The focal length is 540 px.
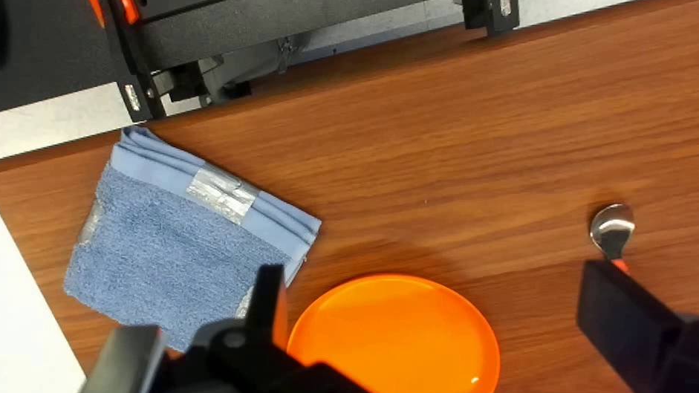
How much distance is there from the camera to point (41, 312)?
1.364m

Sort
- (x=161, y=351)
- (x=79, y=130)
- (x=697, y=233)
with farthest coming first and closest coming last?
1. (x=79, y=130)
2. (x=697, y=233)
3. (x=161, y=351)

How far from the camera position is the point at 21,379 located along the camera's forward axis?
4.741ft

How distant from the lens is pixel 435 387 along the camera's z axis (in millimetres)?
494

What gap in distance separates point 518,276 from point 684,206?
0.437ft

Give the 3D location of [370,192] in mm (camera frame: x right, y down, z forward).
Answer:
(16, -3, 431)

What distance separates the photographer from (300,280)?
1.515 ft

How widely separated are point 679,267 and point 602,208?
3.36 inches

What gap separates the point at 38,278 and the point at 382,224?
1.016 feet

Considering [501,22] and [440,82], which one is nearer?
[501,22]

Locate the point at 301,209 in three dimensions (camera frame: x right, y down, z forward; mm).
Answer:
(-38, 10, 438)

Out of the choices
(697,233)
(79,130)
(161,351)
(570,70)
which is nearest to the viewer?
(161,351)

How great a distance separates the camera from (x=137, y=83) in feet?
1.263

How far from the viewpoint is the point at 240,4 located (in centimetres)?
40.3

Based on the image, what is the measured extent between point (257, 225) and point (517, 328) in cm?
24.2

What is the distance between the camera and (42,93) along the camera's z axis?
0.434m

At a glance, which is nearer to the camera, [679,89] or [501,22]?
[501,22]

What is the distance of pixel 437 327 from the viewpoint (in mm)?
471

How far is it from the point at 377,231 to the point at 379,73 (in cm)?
12.5

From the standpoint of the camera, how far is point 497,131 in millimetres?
408

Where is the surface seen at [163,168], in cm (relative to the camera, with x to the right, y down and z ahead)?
(-13.9, -2.1, 40.5)

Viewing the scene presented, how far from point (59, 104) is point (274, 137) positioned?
3.138 feet

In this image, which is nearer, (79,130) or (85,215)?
(85,215)
